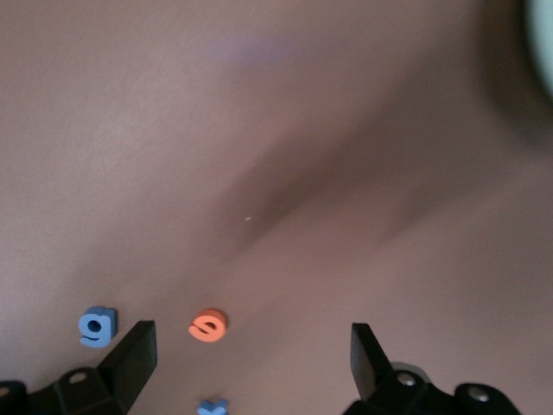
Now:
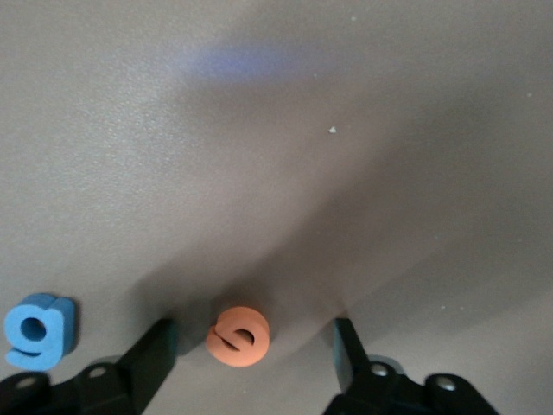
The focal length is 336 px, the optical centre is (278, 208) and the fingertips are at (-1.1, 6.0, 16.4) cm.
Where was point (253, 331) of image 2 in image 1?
[215, 323]
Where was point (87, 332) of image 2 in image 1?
[123, 326]
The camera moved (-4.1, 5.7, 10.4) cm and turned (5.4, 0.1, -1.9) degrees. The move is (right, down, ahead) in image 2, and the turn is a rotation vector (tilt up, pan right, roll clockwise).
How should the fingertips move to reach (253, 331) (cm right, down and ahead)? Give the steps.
In image 1: (215, 323)
Lens distortion: small
With the camera's turn undone = (215, 323) rotated by (-5.4, -0.1, 1.9) degrees = (208, 357)
Parallax in x = 208 - 253 = -45 px
Pixels from centre = 208 - 278 = -70 px
Depth = (focal length · move right - pixels from centre · move ahead) / parallax = (336 · (-4.1) - (-70) · 10.4) / (-45) = (-1377.6 - (-728)) / (-45) = -649.6 / (-45) = 14.4 cm
Right of the camera = (x - centre x) · depth / focal length = (253 - 278) · 14.4 / 336 = -1.1 cm
Down from the camera = (y - centre y) · depth / focal length = (331 - 208) · 14.4 / 336 = 5.3 cm
Offset = (right, down, depth) - fingertips = (-1.1, 5.3, 14.4) - (-1.1, 6.0, 16.4) = (0.0, -0.7, -2.0) cm
Would closing now pinch that exact spot? yes
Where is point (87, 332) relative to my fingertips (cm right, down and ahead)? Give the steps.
In image 1: (123, 326)
Lens distortion: small
With the camera's turn undone = (123, 326) rotated by (-5.4, -0.1, 1.9) degrees = (112, 357)
Parallax in x = 112 - 87 = 25 px
Pixels from centre = 112 - 278 = -166 px
Depth = (focal length · move right - pixels from centre · move ahead) / parallax = (336 · (-4.1) - (-166) · 10.4) / 25 = (-1377.6 - (-1726.4)) / 25 = 348.8 / 25 = 14.0 cm
Right of the camera = (x - centre x) · depth / focal length = (87 - 278) · 14.0 / 336 = -8.0 cm
Down from the camera = (y - centre y) · depth / focal length = (332 - 208) · 14.0 / 336 = 5.2 cm
Offset = (right, down, depth) - fingertips = (-8.0, 5.2, 14.0) - (-1.1, 6.0, 16.4) = (-6.9, -0.8, -2.4) cm
Would closing now pinch that exact spot? no
